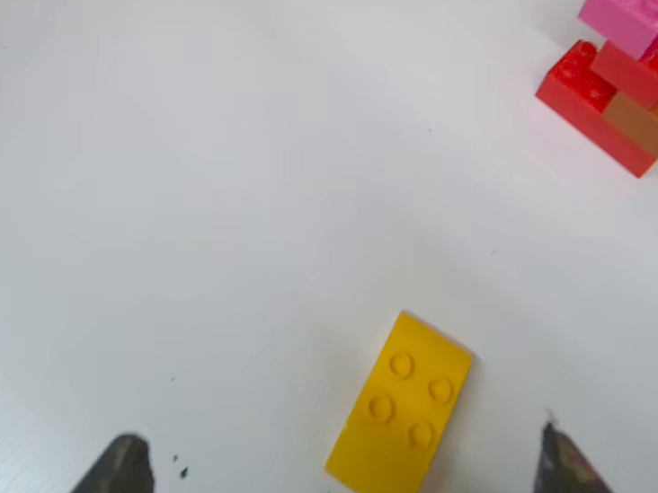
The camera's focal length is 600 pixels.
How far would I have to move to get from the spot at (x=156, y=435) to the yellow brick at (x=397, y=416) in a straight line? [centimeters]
9.0 centimetres.
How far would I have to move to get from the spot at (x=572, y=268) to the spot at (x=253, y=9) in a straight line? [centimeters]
20.5 centimetres.
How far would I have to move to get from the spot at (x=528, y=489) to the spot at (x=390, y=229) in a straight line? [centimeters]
10.8 centimetres.
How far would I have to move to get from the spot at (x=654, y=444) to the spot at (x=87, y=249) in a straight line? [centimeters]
24.2 centimetres.
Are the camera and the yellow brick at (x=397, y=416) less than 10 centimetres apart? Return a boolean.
False
